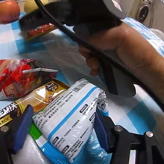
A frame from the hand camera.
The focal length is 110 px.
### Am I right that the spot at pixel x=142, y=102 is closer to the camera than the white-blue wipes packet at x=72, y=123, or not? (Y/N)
N

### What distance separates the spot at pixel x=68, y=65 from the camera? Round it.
It's roughly 19 cm from the lens.

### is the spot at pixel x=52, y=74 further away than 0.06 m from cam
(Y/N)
Y

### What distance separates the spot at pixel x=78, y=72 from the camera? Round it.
Maybe 19 cm.

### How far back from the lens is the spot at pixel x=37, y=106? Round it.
The camera is 11 cm from the spot at pixel x=37, y=106.

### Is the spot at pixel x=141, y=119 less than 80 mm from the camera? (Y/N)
N

